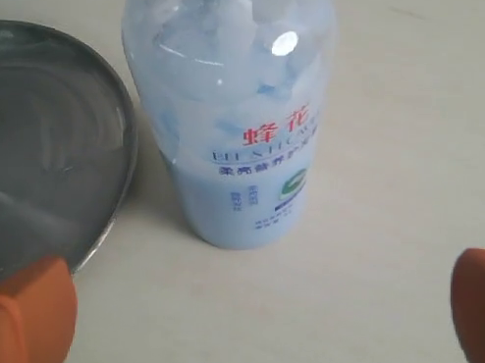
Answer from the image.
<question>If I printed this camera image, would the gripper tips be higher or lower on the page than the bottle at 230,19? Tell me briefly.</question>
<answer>In the camera image, the gripper tips appear lower than the bottle at 230,19.</answer>
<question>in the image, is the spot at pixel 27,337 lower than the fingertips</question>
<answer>Yes.</answer>
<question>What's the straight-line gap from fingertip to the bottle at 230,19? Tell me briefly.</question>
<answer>From the end effector fingertips to the bottle at 230,19 it is 0.10 meters.</answer>
